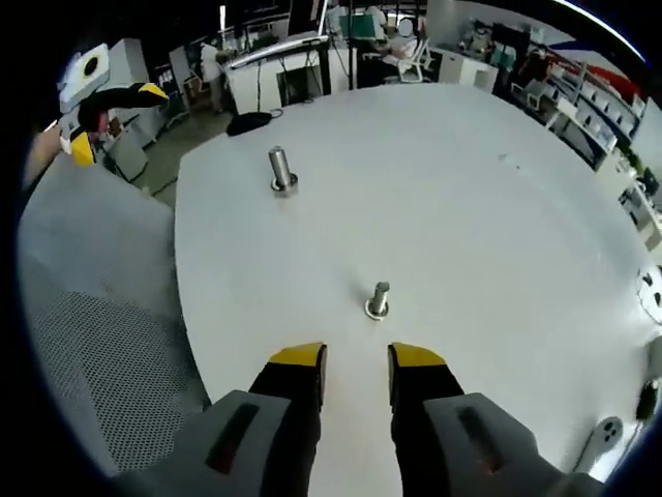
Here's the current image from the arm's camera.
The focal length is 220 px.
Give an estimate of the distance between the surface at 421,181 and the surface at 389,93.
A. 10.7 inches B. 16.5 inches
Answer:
B
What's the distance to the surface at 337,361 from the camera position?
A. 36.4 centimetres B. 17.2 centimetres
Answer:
B
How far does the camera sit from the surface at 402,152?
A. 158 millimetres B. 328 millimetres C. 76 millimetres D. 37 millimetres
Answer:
B
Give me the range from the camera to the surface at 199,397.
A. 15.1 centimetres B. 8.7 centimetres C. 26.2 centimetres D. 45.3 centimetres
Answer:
A
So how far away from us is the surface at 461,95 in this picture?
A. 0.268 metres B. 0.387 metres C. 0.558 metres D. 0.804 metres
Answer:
C
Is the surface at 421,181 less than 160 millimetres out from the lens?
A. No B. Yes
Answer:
A
